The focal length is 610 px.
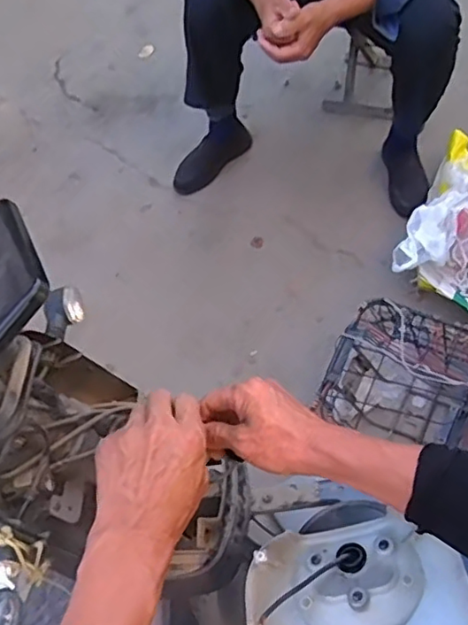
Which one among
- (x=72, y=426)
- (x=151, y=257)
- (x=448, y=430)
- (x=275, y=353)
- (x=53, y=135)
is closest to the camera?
(x=72, y=426)

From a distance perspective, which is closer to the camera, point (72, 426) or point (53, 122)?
point (72, 426)

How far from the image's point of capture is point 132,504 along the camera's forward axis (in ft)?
1.51

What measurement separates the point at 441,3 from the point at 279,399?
0.93m

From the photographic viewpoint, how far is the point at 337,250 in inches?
56.35

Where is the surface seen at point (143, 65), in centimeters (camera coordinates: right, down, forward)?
(-24.5, -69.3, 187.2)

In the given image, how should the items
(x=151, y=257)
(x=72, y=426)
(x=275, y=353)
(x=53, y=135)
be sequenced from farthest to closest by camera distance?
(x=53, y=135) > (x=151, y=257) > (x=275, y=353) > (x=72, y=426)

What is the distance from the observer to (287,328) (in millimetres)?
1366

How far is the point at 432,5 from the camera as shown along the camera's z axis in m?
1.12

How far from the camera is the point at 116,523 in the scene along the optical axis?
1.491 ft

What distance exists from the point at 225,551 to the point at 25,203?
1.21 m

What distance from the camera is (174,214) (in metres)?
1.55

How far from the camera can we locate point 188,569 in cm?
58.3

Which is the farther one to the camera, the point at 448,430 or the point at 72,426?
the point at 448,430

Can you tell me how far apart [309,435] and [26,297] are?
0.777ft

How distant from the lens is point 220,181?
5.223ft

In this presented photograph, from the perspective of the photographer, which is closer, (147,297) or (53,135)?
(147,297)

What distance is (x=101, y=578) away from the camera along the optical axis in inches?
16.39

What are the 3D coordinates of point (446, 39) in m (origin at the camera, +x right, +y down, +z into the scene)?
(0.399, -0.504, 1.153)

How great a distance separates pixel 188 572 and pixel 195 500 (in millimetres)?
152

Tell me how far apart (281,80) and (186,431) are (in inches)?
56.57

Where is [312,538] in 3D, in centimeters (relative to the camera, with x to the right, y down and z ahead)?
(7.9, 22.8, 58.5)

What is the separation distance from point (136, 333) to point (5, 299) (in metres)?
0.94
